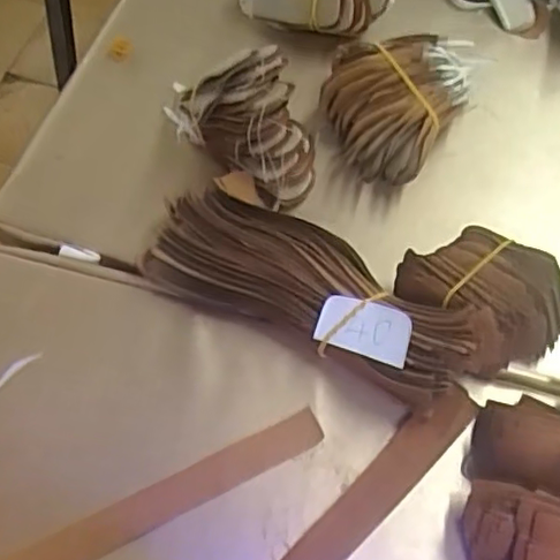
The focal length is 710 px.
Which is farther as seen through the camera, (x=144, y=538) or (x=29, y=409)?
(x=29, y=409)

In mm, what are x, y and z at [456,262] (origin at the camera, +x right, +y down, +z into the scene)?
(94, -9, 373)

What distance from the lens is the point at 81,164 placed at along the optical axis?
0.449 m

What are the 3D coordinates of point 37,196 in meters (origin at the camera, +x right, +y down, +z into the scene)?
(-0.145, -0.050, 0.432)

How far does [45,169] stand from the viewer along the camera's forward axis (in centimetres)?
44.2

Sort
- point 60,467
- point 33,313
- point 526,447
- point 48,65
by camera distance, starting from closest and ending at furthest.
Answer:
point 526,447 < point 60,467 < point 33,313 < point 48,65

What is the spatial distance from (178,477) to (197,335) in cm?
7.6

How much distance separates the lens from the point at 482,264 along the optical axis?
36.7cm

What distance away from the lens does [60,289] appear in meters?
0.407

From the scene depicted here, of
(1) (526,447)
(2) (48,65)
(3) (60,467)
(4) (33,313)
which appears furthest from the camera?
(2) (48,65)

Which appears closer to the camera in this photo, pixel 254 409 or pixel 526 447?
pixel 526 447

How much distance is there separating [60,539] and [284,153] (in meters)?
0.228

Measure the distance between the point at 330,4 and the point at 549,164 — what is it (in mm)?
176

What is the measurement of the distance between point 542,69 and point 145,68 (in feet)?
0.904

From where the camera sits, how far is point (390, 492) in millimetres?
354

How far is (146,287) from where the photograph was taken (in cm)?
40.5

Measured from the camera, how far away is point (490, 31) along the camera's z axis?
0.499 m

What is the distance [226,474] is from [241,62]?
0.218 m

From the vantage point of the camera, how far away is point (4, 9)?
1.323m

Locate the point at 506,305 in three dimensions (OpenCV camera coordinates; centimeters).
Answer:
(11.6, 1.3, 35.8)

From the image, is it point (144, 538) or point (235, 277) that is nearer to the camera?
point (144, 538)

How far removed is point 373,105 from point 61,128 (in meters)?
0.199

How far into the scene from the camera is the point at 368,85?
422 mm
